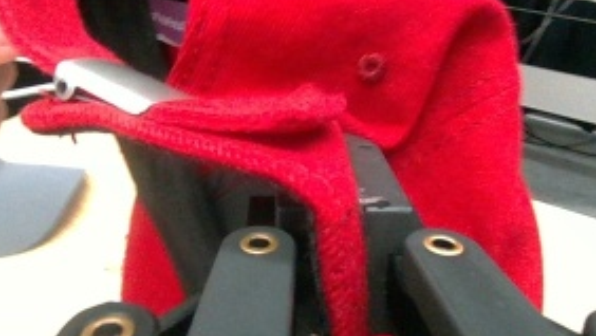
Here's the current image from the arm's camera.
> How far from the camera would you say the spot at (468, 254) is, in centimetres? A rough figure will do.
~7 centimetres
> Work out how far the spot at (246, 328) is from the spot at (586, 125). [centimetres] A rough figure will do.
~236 centimetres
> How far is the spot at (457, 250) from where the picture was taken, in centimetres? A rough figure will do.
~7 centimetres
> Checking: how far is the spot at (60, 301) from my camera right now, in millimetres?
~398 millimetres
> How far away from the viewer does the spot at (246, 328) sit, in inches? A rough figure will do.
~2 inches
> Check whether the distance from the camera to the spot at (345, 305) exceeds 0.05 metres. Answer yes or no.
yes
